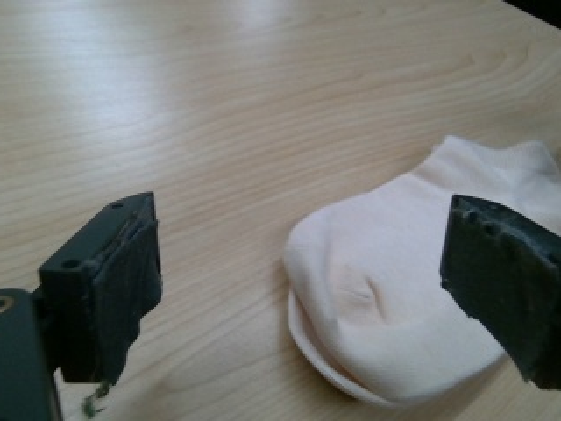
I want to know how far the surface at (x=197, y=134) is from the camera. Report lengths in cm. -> around 19.8 centimeters
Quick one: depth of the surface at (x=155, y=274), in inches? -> around 3.6 inches
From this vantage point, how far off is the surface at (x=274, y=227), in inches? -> around 6.6 inches
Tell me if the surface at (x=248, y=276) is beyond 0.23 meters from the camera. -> nope
